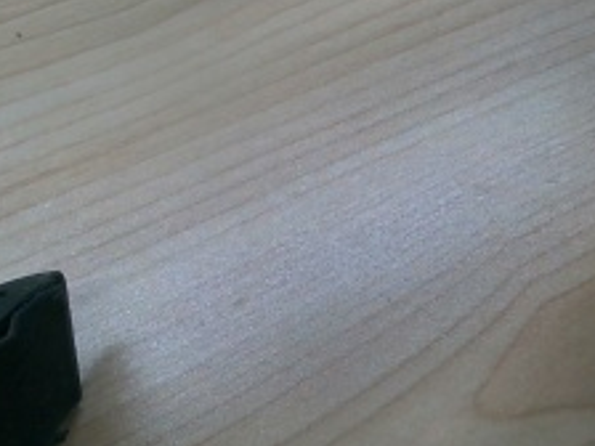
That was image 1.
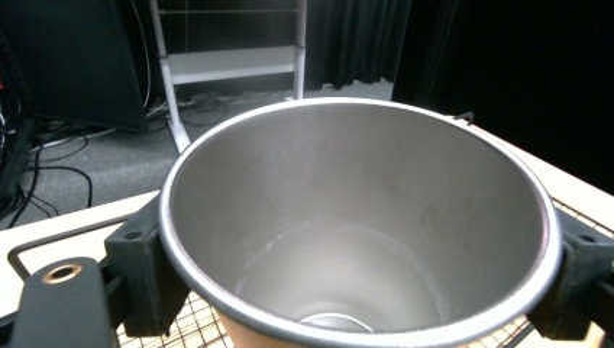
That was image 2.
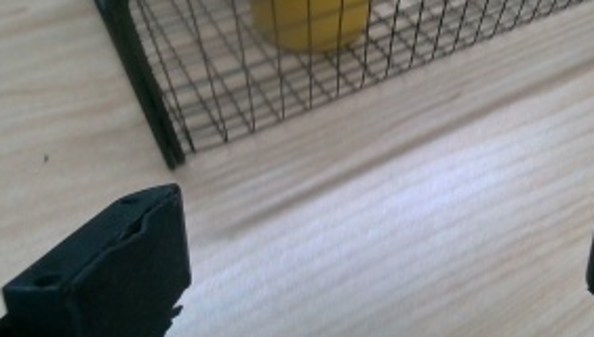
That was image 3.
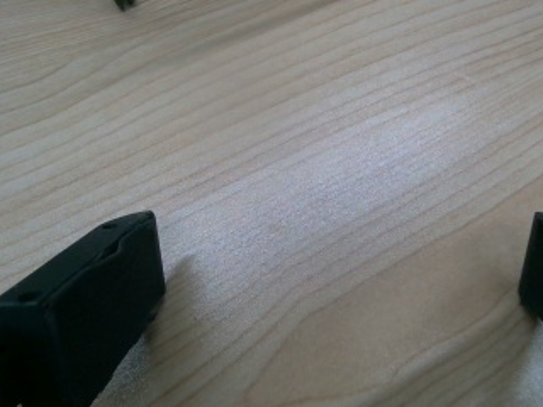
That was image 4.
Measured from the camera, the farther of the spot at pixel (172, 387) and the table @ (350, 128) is the table @ (350, 128).
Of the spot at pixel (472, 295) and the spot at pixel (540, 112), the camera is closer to the spot at pixel (472, 295).
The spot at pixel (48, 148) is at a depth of 122 mm.
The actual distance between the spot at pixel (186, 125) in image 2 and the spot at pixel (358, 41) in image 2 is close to 1355 mm.
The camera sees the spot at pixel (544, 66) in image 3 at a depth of 214 mm.
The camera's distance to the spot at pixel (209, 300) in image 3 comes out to 157 mm.
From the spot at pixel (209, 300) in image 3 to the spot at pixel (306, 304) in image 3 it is 33 mm.
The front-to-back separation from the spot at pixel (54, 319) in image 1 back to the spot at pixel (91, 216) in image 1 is 34 mm.
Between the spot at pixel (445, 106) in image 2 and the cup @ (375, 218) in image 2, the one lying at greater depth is the spot at pixel (445, 106) in image 2.
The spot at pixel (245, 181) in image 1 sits 116 mm from the camera.
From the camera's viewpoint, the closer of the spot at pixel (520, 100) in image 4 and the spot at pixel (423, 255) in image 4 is the spot at pixel (423, 255) in image 4.
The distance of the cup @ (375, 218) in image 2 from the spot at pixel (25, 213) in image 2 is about 1541 mm.
